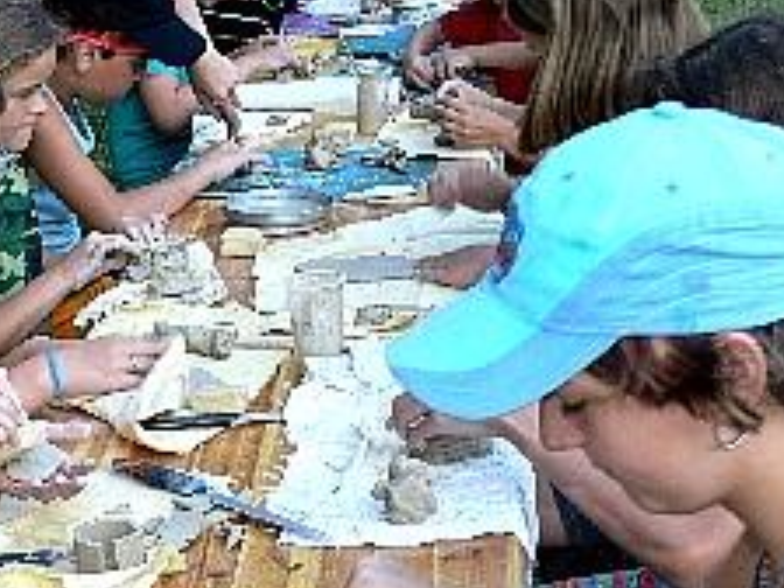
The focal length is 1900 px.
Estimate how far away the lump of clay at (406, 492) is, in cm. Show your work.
Opposite edges: (406, 453), (406, 524)
Actual span ≈ 11.6 cm
Apparent span = 524 − 453 = 71 px
Distance from the camera = focal length × actual span / apparent span = 1900 × 11.6 / 71 = 310.4 cm
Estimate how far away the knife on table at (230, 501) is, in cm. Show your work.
Opposite edges: (129, 464), (325, 541)
Actual span ≈ 35.5 cm
Apparent span = √((325 − 129)² + (541 − 464)²) = 211 px
Distance from the camera = focal length × actual span / apparent span = 1900 × 35.5 / 211 = 319.7 cm
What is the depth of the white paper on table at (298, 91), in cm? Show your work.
Opposite edges: (239, 93), (355, 93)
Actual span ≈ 37.4 cm
Apparent span = 355 − 239 = 116 px
Distance from the camera = focal length × actual span / apparent span = 1900 × 37.4 / 116 = 612.6 cm
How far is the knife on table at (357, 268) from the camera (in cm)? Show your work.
Opposite edges: (295, 268), (419, 268)
Actual span ≈ 28.6 cm
Apparent span = 419 − 295 = 124 px
Distance from the camera = focal length × actual span / apparent span = 1900 × 28.6 / 124 = 438.2 cm
